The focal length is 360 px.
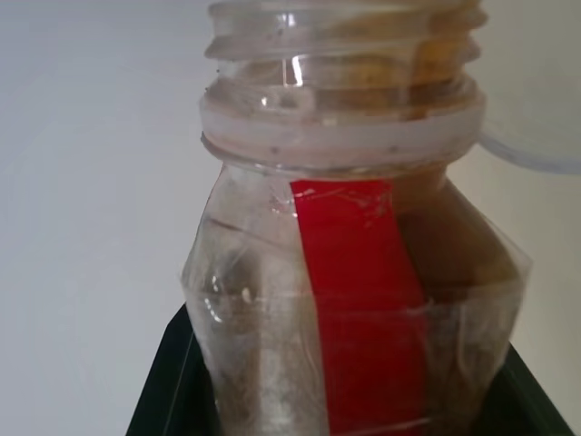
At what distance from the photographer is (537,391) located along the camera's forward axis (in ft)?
0.225

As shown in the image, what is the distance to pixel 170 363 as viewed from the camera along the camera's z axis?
0.204 ft

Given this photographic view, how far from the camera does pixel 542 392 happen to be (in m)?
0.070

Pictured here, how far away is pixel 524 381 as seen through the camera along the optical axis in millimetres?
69

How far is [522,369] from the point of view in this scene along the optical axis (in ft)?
0.246

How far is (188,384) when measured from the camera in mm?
60

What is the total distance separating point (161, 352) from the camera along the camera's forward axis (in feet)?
0.207
